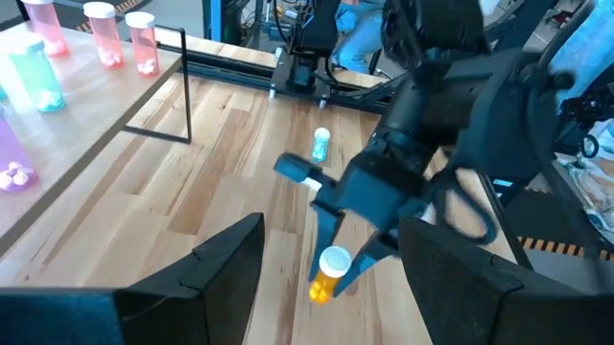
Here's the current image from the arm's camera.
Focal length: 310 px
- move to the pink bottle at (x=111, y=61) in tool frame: Left: 23.4 centimeters, then up: 5.7 centimeters, then forward: 27.3 centimeters
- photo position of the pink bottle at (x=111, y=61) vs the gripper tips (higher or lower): Higher
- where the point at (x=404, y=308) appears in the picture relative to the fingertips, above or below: Below
